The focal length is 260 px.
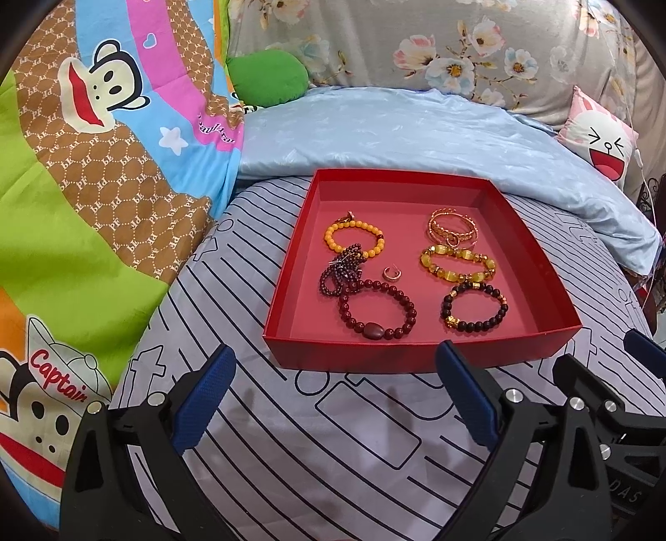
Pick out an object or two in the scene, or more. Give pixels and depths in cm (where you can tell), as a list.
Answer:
- striped sheet (291,450): 13.9 cm
- yellow stone bracelet (458,264)
- red tray (421,354): 14.7 cm
- orange bead bracelet (354,239)
- colourful cartoon blanket (83,167)
- green cushion (269,77): 71.5 cm

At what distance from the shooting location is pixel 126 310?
21.7 centimetres

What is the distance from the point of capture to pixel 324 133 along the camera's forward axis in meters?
0.455

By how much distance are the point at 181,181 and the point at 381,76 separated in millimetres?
943

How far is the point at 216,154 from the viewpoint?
0.400 meters

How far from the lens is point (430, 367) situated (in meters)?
0.163

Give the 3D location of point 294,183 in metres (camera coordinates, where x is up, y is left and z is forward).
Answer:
(0.136, 0.062, 0.383)

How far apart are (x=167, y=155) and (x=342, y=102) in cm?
63.1

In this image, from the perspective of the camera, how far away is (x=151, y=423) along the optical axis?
48 millimetres

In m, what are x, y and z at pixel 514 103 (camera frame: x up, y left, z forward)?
(0.754, -0.815, 0.748)

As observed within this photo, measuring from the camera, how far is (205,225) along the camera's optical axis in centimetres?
33.0

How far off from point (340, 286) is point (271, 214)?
16.2 cm

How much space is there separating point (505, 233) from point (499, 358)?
0.556 ft

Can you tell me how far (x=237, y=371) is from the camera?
18.1 cm

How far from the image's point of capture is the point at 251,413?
15.8 cm

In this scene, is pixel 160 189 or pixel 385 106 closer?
pixel 160 189

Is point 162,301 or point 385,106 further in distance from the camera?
point 385,106

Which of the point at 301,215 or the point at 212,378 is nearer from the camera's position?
the point at 212,378
